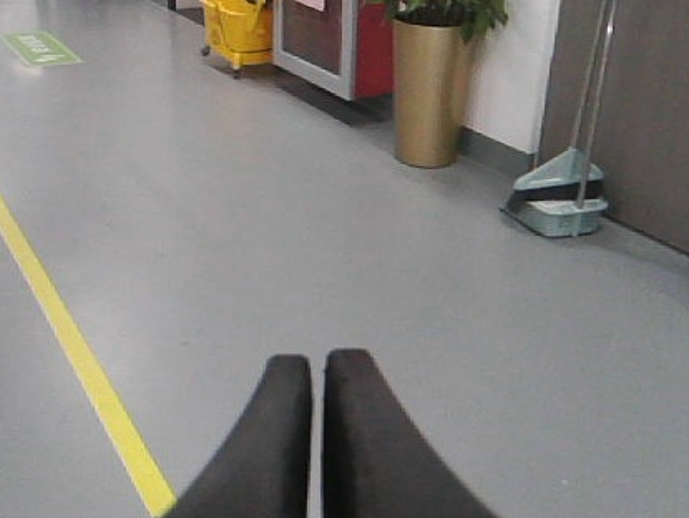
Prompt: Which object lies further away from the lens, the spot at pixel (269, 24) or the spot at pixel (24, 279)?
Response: The spot at pixel (269, 24) is more distant.

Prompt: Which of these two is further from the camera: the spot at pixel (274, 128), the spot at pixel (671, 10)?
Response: Farther: the spot at pixel (274, 128)

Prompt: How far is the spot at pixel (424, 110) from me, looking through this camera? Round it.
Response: The spot at pixel (424, 110) sits about 2.9 m away.

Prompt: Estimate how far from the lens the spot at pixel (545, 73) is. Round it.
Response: That's 2.7 m.

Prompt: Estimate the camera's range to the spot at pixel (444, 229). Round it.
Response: Roughly 2.6 m.

